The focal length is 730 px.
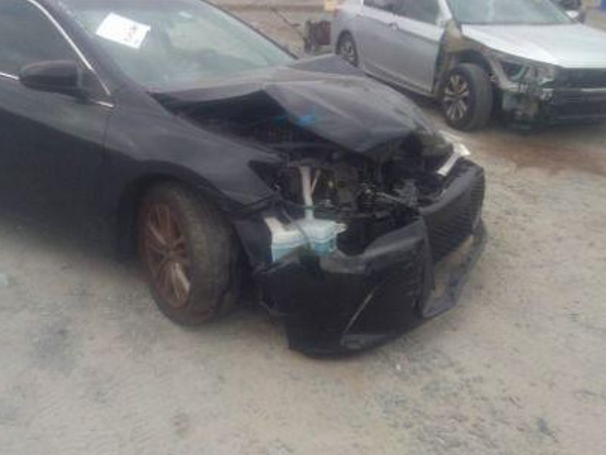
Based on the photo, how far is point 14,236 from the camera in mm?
4627

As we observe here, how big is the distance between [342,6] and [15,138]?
6.79 metres

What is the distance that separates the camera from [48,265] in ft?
14.1

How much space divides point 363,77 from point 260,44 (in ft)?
2.54

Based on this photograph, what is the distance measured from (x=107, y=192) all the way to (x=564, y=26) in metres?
5.99

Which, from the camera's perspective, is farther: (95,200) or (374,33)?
(374,33)

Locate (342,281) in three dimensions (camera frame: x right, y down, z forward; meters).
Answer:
(0.17, 0.23, 3.16)

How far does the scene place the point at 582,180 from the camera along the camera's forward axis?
6.20m

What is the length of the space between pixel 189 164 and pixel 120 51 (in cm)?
95

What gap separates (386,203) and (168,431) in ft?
4.61

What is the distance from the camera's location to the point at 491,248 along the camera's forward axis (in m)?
4.73

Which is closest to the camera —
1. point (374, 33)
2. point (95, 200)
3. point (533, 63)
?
point (95, 200)

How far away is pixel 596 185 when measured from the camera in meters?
6.10

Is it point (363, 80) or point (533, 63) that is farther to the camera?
point (533, 63)

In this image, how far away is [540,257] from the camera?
466cm

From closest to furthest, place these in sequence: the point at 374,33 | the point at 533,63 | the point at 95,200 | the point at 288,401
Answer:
the point at 288,401 → the point at 95,200 → the point at 533,63 → the point at 374,33

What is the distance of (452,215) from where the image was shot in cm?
379

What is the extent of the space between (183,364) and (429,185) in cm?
155

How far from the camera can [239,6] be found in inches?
772

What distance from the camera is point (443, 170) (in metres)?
4.05

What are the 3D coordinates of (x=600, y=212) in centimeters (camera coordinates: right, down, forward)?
(217, -11, 549)

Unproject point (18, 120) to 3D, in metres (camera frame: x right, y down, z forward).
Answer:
(-1.54, -0.58, 3.89)
